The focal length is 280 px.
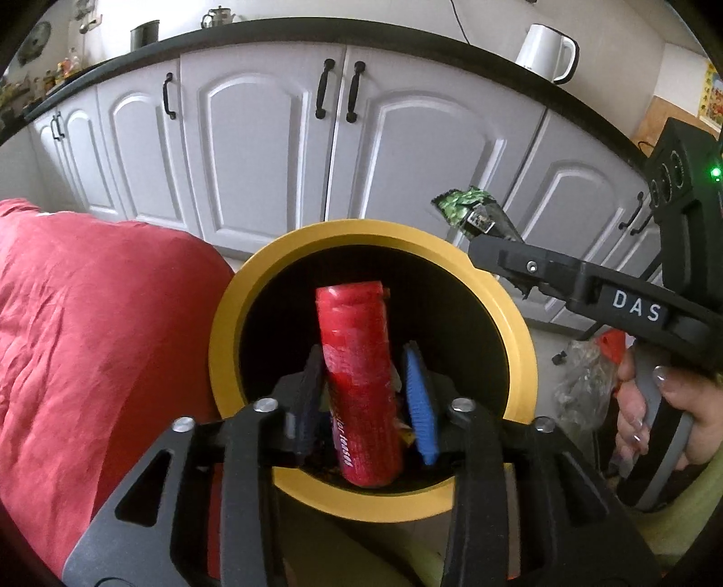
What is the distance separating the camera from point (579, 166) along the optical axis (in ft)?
1.387

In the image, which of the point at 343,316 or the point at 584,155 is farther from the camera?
the point at 584,155

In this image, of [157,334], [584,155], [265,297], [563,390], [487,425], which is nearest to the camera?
[487,425]

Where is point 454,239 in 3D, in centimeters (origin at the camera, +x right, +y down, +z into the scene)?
(22.8, -11.6, 64.8)

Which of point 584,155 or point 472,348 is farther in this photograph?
point 584,155

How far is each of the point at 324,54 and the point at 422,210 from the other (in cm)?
39.8

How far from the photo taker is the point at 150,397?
4.15 inches

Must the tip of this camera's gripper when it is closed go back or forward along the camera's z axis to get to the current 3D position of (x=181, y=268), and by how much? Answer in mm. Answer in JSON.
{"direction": "forward", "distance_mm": 30}

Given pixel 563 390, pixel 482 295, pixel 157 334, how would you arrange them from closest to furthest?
pixel 157 334 < pixel 482 295 < pixel 563 390

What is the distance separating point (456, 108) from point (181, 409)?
57.1 centimetres

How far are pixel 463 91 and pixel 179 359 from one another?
55.6cm

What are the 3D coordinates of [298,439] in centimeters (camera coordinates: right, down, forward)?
(-1.8, 4.2, 6.8)

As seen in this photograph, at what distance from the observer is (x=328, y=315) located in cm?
10.1

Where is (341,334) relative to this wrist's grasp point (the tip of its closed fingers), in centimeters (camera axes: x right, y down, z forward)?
(-0.7, -1.8, -3.2)

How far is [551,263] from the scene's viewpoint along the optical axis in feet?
0.317

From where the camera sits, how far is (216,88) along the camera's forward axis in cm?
42.8

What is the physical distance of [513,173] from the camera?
48.6 centimetres

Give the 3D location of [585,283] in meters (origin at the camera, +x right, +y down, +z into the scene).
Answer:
(0.079, -0.001, 0.074)

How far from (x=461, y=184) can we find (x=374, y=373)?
54.4 cm

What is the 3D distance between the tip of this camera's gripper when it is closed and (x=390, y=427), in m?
0.040

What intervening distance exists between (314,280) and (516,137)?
47.7cm

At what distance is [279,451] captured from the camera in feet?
0.210

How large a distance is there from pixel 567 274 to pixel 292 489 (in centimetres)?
17.3

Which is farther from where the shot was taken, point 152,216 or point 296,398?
point 152,216

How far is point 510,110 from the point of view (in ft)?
1.280

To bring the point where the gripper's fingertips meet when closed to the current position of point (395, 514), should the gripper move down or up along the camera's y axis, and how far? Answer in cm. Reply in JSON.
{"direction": "down", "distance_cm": 9.7}

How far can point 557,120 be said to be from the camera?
1.214ft
